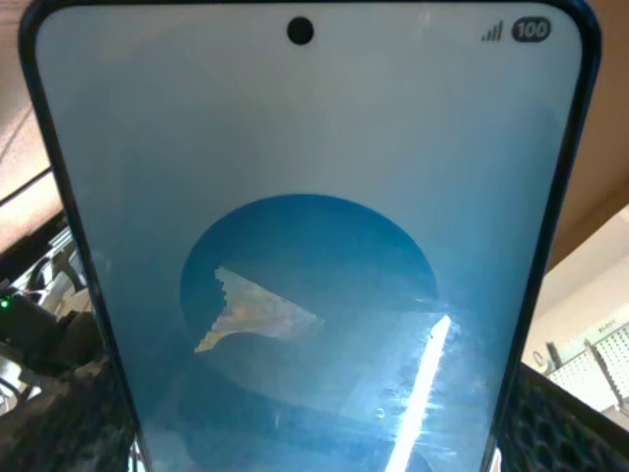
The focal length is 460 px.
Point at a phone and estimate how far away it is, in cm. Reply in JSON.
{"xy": [311, 135], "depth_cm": 6.7}
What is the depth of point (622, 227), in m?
2.303
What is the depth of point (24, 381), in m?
0.481
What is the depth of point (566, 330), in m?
2.622
